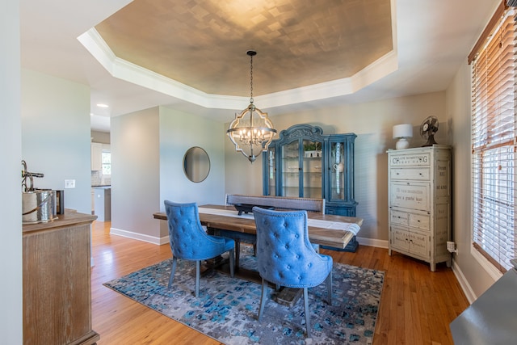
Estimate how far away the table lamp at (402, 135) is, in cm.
331.1
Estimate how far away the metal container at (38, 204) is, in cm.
140.8
